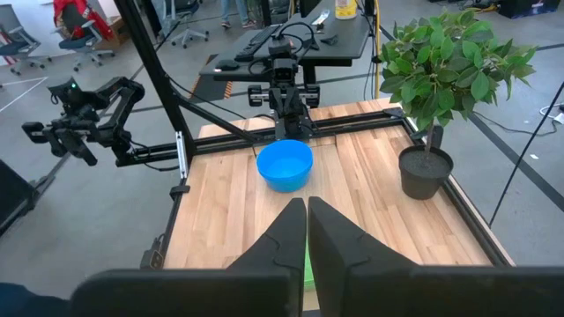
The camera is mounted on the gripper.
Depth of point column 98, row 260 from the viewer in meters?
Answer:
1.73
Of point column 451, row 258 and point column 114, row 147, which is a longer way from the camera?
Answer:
point column 114, row 147
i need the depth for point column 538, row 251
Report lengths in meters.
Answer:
1.41
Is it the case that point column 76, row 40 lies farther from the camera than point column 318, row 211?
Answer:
Yes
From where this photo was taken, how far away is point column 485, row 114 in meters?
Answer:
2.22
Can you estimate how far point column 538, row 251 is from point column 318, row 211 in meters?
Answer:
1.89
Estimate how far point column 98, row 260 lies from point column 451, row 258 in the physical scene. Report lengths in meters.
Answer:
1.90
